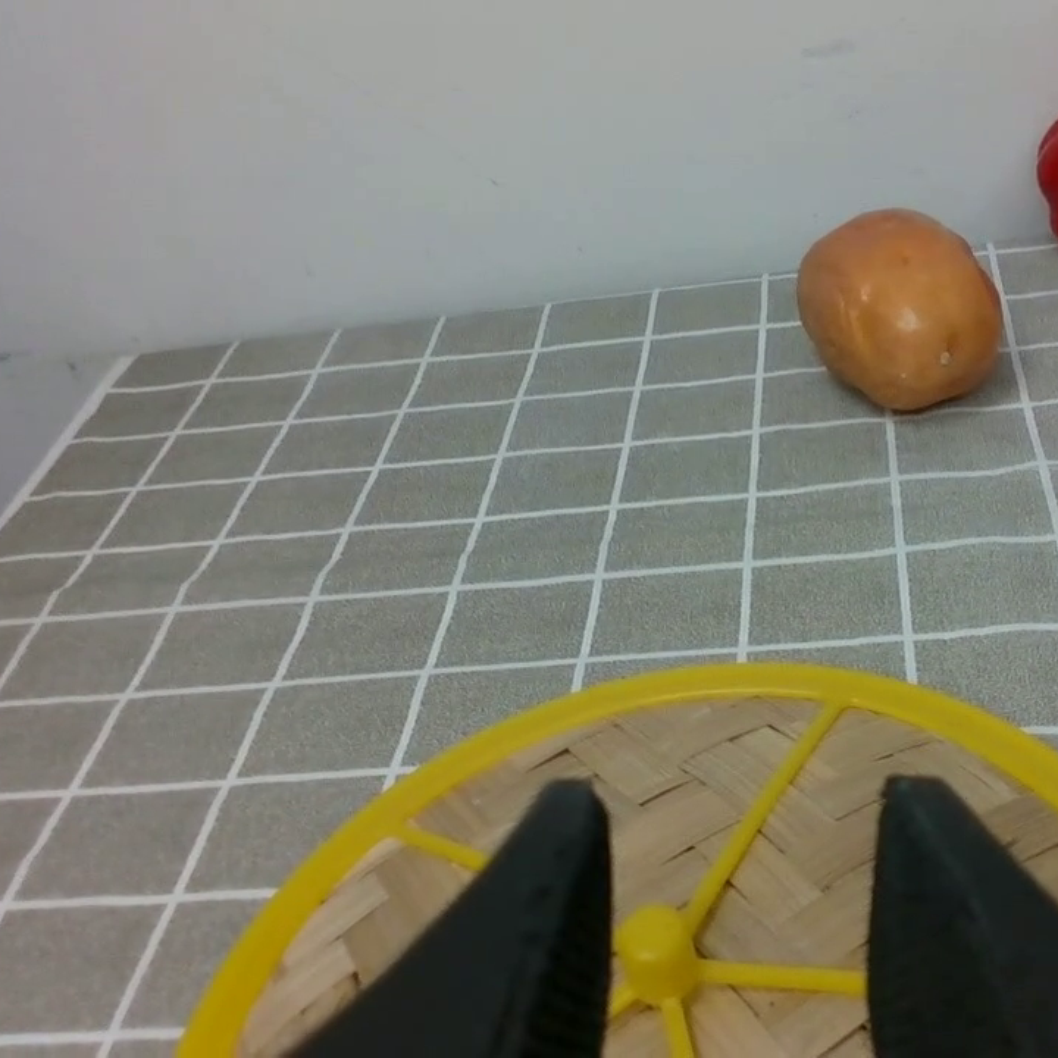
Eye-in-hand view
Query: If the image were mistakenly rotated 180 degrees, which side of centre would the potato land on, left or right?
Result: left
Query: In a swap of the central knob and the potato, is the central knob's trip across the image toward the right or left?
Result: right
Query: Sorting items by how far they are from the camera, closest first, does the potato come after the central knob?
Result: yes
